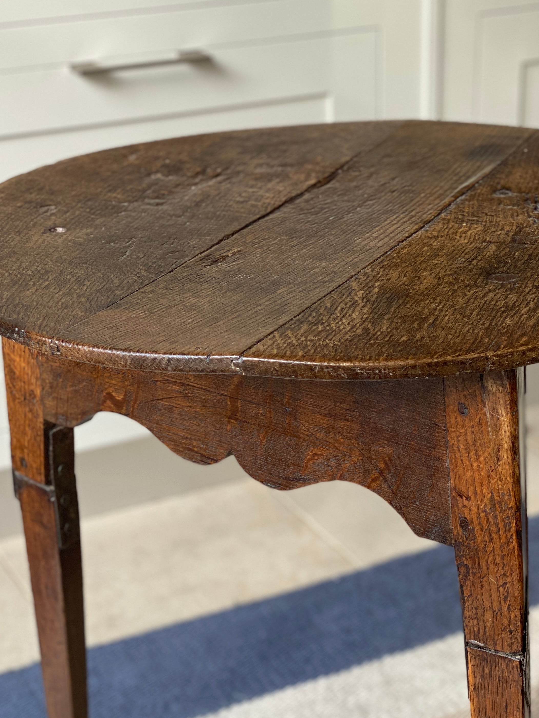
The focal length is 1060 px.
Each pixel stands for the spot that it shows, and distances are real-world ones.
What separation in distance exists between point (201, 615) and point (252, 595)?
0.08m

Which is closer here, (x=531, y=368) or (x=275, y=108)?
(x=275, y=108)

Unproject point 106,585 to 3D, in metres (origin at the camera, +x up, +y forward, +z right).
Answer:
(-0.33, 1.52, -0.23)

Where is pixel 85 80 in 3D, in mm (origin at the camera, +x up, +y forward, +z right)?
(381, 1494, -252)

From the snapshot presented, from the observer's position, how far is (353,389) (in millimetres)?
684

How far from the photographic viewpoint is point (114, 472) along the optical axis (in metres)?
1.71

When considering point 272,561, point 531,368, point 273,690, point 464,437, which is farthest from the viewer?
point 531,368

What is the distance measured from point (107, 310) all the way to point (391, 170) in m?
0.36

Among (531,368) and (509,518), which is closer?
(509,518)

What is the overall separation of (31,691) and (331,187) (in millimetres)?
761

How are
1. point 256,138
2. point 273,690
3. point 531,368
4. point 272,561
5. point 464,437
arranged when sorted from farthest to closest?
1. point 531,368
2. point 272,561
3. point 273,690
4. point 256,138
5. point 464,437

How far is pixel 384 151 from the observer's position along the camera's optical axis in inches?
39.7

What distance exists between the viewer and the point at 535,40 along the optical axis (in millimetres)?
1741

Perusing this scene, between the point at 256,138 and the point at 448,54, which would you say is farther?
the point at 448,54

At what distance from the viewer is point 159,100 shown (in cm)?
154

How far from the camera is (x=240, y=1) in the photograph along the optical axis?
5.06 ft

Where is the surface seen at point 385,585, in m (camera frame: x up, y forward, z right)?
(-0.32, 1.46, 0.16)

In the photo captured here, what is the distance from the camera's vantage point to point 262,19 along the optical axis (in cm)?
156

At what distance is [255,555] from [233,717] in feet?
1.19

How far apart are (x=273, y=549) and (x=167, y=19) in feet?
2.54

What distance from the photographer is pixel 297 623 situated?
140 centimetres

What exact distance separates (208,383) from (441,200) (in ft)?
0.86

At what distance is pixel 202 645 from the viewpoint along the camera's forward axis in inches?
53.8
